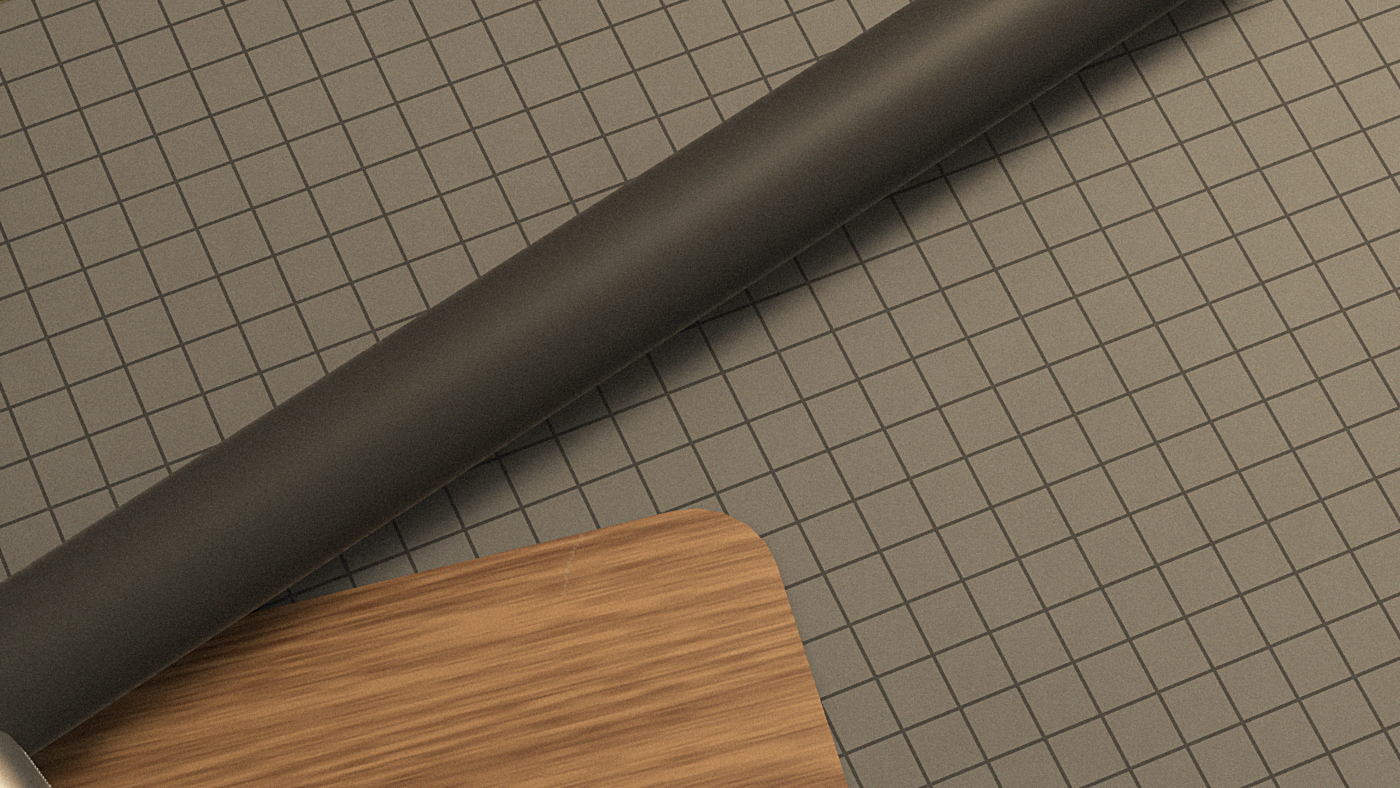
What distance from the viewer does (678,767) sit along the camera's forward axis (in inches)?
24.69

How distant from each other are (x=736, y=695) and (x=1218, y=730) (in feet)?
0.250

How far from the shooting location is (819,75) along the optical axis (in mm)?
660

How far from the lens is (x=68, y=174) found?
67.7cm

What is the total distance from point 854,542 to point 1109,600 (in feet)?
0.137

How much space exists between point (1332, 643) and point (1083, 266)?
78mm

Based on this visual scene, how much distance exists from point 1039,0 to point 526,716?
0.147 m

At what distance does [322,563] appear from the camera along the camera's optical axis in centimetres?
63.2

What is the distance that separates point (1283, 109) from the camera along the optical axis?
0.688 meters

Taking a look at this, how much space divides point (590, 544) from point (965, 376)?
0.069 meters

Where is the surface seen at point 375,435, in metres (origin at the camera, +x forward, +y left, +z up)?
(0.626, 0.051, -0.006)

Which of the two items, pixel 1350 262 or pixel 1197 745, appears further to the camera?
pixel 1350 262

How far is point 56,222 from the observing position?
673mm

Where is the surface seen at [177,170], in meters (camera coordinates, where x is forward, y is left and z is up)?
(0.678, 0.088, 0.038)

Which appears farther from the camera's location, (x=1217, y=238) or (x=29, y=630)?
(x=1217, y=238)

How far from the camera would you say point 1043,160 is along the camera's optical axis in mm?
682

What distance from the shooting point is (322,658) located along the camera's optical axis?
2.083 ft

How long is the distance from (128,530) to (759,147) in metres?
0.120

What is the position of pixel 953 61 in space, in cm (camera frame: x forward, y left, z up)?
(66.1, -4.2, 5.5)

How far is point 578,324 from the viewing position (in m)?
0.638
